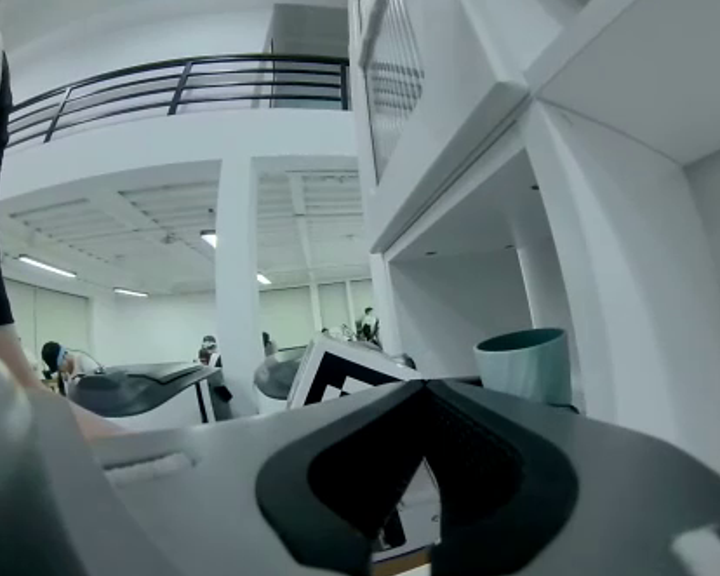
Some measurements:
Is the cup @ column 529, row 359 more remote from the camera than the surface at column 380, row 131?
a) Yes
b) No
b
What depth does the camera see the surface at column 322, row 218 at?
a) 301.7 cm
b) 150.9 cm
a
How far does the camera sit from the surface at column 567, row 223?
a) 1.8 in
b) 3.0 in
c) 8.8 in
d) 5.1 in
b
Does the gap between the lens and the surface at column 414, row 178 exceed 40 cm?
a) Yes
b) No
b
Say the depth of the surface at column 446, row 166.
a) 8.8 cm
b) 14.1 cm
b
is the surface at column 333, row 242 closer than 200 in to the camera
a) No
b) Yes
b
